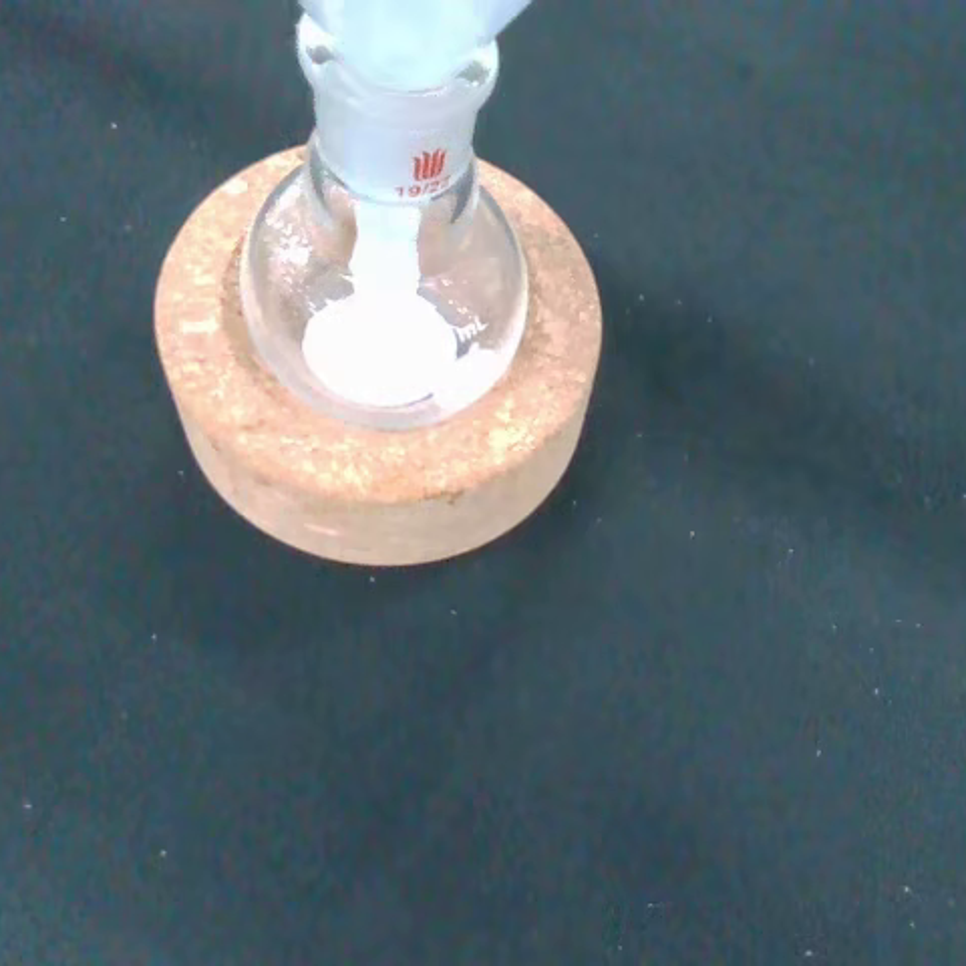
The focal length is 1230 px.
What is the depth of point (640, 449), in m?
0.252
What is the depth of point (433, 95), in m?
0.169
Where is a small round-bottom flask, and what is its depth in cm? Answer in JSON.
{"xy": [381, 262], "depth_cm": 20.0}
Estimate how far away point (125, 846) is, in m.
0.203
